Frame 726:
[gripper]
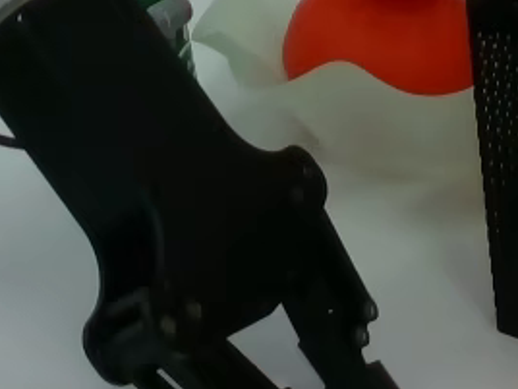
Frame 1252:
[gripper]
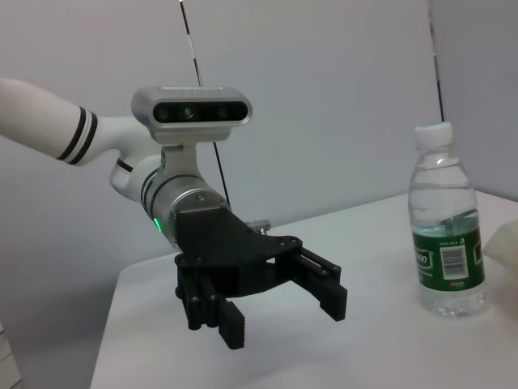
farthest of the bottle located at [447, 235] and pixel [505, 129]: pixel [505, 129]
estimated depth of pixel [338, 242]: 72.1 cm
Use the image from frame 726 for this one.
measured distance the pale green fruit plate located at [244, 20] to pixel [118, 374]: 29.5 cm
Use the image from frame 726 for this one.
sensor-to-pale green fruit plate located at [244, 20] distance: 54.0 cm
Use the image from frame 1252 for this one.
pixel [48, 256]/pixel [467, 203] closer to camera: pixel [467, 203]
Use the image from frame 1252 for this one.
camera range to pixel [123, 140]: 51.1 cm
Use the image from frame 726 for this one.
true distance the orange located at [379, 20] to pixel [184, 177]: 24.3 cm
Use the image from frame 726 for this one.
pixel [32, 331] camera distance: 41.4 cm
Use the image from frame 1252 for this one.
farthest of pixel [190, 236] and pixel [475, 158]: pixel [475, 158]
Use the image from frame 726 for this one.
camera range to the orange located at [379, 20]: 49.2 cm
